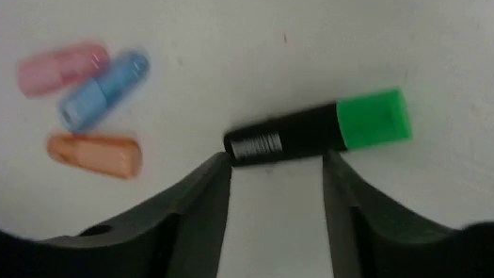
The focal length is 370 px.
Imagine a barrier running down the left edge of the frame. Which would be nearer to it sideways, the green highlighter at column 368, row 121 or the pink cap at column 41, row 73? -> the pink cap
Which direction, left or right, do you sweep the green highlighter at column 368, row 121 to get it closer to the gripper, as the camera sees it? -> left
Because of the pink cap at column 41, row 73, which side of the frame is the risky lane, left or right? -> left
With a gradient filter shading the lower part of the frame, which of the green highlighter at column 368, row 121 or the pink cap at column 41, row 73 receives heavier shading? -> the green highlighter
